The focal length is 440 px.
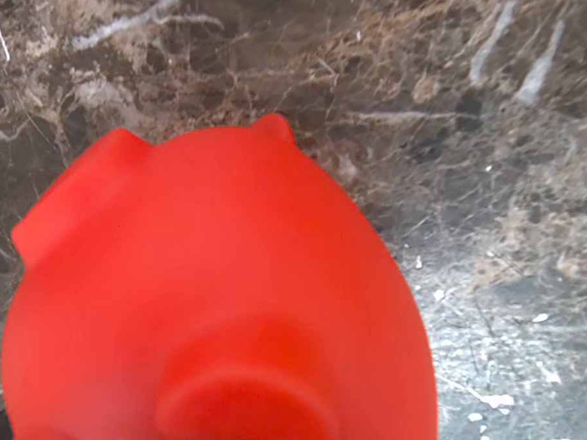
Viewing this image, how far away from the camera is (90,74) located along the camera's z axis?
0.548ft

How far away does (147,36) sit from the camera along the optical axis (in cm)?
16.2

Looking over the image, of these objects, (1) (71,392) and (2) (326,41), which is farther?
(2) (326,41)

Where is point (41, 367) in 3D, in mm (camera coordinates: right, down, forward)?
(-51, 28, 80)

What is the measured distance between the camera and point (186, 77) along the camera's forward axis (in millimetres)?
164

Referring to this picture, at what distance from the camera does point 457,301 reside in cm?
16.9

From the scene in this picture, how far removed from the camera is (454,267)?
0.166 metres

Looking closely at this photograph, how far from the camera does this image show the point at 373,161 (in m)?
0.162

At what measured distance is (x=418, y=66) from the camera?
0.155 meters

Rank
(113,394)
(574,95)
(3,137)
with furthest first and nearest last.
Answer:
(3,137), (574,95), (113,394)

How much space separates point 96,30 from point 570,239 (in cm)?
18.4

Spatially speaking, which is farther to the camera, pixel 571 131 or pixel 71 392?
pixel 571 131

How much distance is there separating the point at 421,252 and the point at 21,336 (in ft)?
0.435

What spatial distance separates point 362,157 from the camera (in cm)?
16.3

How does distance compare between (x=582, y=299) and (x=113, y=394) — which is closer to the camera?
(x=113, y=394)

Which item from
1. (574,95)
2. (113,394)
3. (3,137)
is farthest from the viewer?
(3,137)

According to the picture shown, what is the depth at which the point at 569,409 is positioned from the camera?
0.563 ft

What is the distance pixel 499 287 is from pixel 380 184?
54 mm

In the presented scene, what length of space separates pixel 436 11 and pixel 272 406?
12.9 centimetres

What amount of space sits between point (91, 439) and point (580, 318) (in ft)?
0.535

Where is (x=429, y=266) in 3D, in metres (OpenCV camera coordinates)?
(0.048, 0.016, 0.167)

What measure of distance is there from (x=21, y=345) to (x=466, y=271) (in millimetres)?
145

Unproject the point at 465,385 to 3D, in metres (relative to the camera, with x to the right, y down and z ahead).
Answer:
(0.064, 0.060, 0.174)
